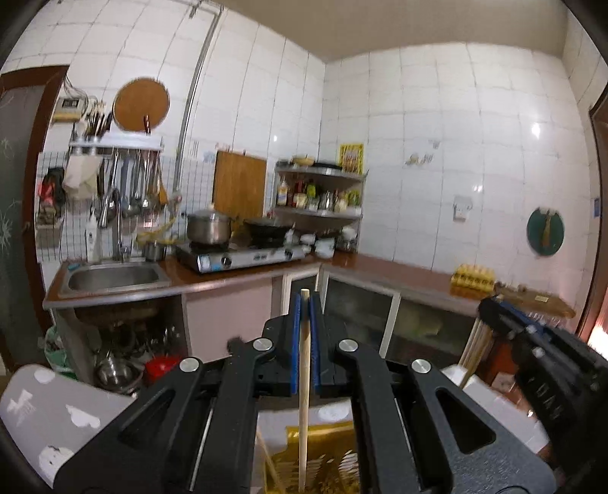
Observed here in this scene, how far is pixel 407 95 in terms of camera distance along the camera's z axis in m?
1.546

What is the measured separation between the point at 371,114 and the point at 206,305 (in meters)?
1.928

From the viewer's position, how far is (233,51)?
128.5 centimetres

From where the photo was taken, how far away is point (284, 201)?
1862 millimetres

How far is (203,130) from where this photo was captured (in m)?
1.314

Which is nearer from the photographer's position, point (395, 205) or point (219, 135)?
point (219, 135)

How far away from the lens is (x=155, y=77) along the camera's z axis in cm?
95.6

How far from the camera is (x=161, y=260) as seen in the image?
1119mm

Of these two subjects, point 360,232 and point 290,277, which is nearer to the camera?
point 290,277

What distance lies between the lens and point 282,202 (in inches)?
73.27

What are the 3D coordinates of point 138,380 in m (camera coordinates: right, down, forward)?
(-0.823, 0.687, 0.796)

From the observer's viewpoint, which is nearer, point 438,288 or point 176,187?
point 438,288

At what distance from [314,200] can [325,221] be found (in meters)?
0.262

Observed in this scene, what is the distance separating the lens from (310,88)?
1957 millimetres

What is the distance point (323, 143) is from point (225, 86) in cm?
111.4

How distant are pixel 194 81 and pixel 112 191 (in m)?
0.904

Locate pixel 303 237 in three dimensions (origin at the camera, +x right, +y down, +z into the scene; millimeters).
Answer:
(-8, -43, 2006)

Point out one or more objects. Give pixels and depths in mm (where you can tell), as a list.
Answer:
- grey patterned table [57,418]
- yellow perforated utensil holder [326,463]
- sink [113,277]: 776 mm
- pot [211,229]: 1105 mm
- wooden chopstick [303,398]
